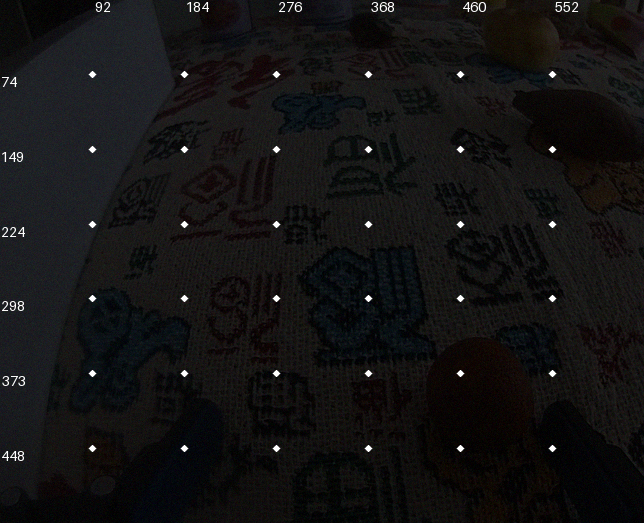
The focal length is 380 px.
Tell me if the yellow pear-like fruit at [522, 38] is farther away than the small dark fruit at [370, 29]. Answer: No.
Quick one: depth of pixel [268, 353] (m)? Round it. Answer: 0.13 meters.
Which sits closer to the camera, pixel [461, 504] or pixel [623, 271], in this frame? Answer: Pixel [461, 504].
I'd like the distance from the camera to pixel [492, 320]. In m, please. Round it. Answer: 0.12 meters.
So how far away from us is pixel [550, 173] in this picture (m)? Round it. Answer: 0.17 meters.
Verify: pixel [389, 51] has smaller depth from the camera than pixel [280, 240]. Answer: No.
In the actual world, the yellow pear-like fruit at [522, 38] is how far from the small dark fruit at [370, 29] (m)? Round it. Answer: 0.13 meters.
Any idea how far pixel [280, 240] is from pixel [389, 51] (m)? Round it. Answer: 0.23 meters.
